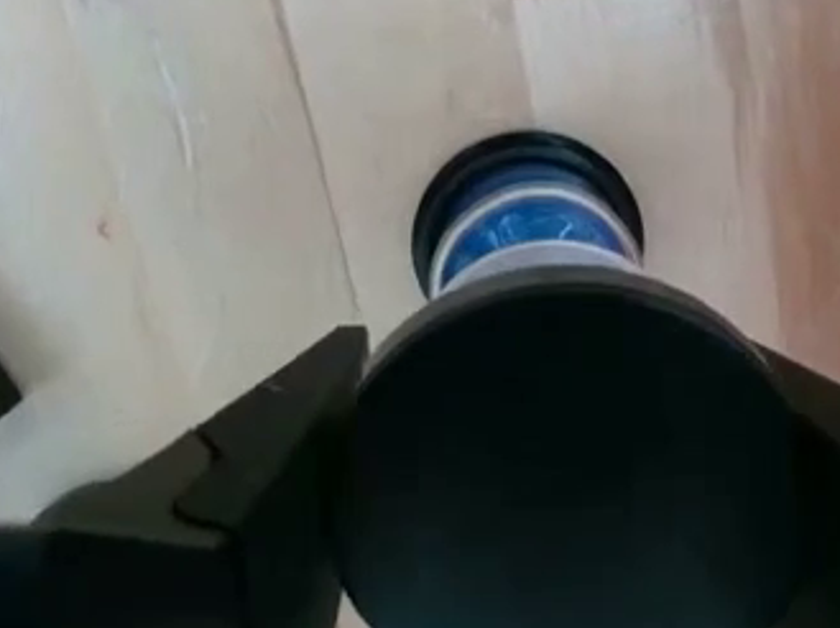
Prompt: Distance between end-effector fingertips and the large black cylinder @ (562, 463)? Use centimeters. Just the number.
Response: 3.5

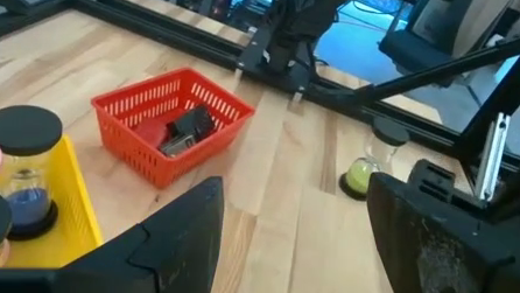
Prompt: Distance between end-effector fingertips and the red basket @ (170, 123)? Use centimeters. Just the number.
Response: 34.5

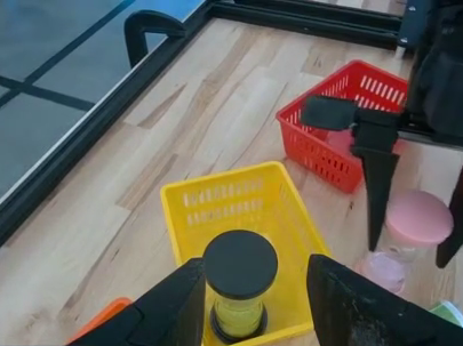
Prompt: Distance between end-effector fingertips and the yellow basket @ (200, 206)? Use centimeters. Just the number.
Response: 23.9

